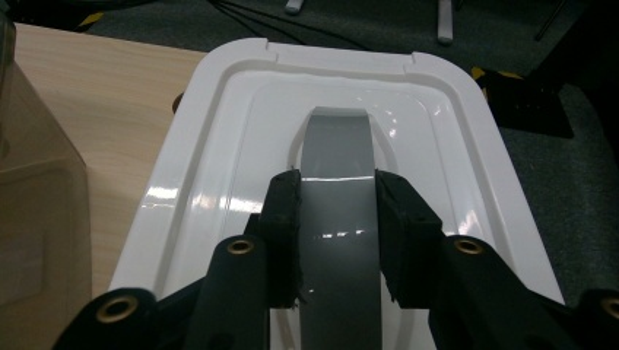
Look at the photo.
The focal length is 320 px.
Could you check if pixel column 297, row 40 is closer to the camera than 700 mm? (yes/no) No
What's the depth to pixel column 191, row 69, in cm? 35.8 cm
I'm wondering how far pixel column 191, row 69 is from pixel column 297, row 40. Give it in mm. 1180 mm
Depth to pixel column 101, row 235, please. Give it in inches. 9.6 in
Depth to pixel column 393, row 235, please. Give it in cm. 8.1 cm
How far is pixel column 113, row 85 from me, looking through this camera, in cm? 33.4 cm
